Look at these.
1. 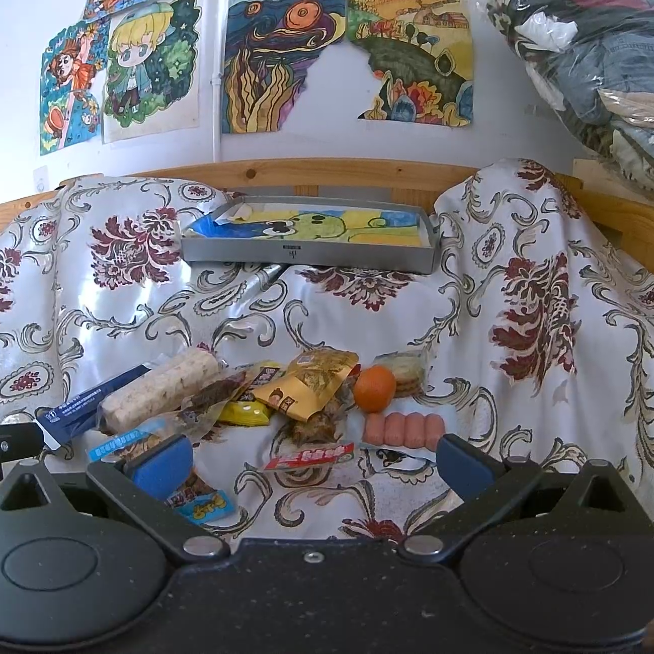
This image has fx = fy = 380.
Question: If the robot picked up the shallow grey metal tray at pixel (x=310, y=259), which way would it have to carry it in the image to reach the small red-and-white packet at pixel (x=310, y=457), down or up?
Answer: Down.

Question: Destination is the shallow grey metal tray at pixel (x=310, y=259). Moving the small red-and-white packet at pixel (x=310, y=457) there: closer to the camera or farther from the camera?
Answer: Farther.

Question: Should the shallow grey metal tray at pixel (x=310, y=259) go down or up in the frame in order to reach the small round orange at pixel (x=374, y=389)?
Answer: Down.

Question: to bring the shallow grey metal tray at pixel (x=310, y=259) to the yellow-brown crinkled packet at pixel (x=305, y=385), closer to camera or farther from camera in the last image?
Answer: Closer.

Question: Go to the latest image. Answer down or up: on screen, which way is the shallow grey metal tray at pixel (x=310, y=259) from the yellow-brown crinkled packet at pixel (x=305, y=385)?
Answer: Up.

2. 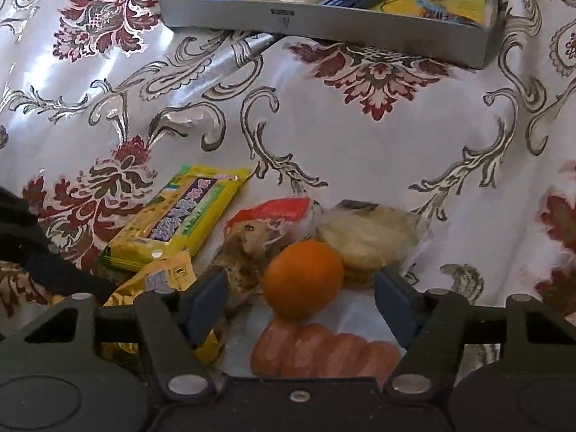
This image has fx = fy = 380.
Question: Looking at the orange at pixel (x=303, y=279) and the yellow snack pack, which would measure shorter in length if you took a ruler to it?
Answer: The orange.

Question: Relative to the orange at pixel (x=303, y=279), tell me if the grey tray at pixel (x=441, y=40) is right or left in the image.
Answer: Right.

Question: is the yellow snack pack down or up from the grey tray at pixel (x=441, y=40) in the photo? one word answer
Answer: Down.

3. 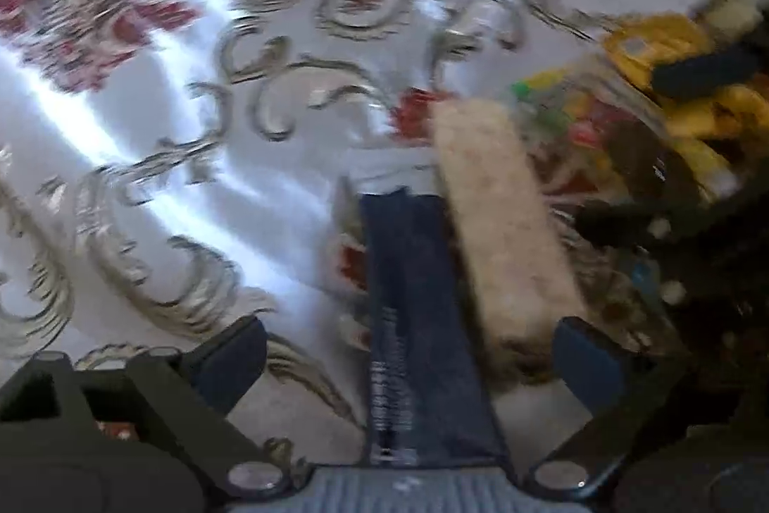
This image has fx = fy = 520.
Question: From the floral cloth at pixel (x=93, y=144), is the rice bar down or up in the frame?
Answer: Down.

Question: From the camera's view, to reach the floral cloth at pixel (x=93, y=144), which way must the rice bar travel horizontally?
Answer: Left.

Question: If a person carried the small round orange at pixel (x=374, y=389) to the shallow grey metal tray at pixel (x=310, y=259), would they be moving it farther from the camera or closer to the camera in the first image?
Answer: Farther.

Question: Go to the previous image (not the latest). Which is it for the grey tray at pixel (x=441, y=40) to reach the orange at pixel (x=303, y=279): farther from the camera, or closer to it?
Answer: Closer.

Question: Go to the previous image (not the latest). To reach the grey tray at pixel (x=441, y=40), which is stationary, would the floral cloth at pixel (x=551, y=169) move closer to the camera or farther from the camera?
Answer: Farther.

